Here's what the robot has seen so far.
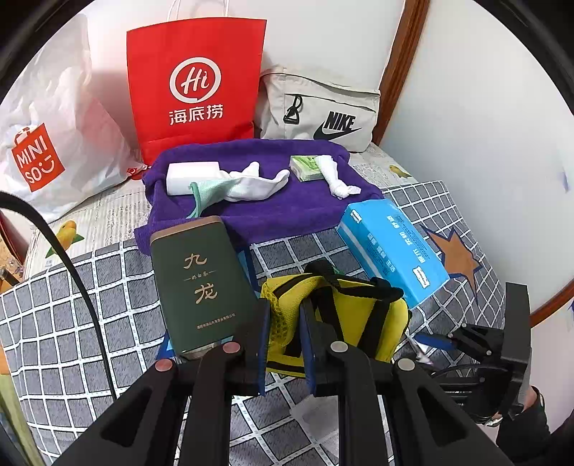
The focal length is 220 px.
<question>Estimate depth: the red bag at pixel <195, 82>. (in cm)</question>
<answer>around 25.9 centimetres</answer>
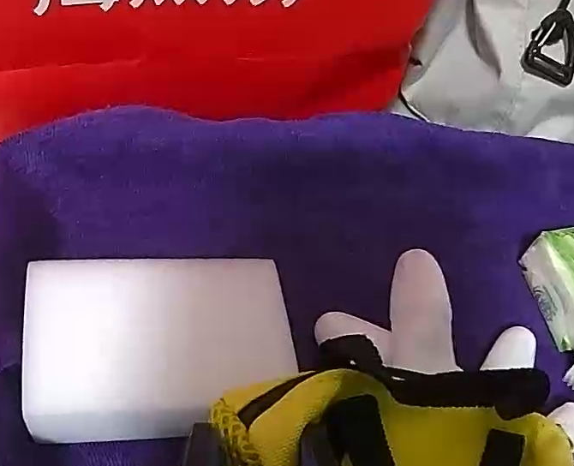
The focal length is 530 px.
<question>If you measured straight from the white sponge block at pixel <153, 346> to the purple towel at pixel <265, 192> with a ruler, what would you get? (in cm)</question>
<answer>around 8.9 centimetres</answer>
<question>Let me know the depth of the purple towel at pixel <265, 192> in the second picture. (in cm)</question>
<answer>around 20.9 centimetres</answer>
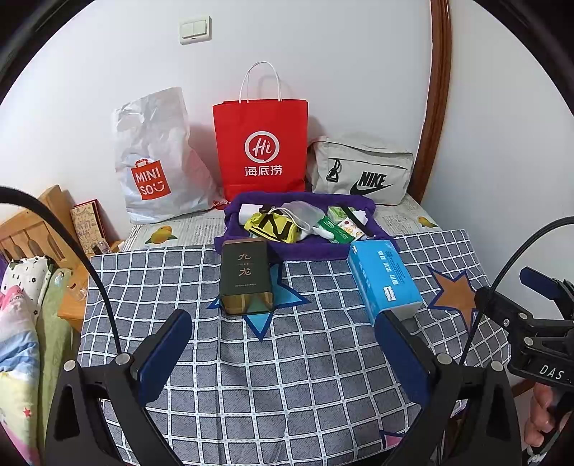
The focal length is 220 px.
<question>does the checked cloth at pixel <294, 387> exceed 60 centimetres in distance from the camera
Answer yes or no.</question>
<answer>no</answer>
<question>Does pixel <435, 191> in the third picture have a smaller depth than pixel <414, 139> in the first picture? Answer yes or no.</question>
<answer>no</answer>
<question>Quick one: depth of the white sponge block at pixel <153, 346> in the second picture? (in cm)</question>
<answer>around 13.8 centimetres</answer>
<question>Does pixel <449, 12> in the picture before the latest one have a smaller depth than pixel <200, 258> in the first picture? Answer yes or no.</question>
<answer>no</answer>
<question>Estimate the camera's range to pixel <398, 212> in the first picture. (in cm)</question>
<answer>around 28.0 centimetres</answer>
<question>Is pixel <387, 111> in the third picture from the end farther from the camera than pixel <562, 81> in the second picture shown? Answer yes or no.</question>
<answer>yes</answer>
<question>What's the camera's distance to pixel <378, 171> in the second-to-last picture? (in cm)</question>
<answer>around 22.6 centimetres</answer>
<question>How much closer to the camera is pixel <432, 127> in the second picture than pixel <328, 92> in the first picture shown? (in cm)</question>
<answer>14.7 centimetres</answer>
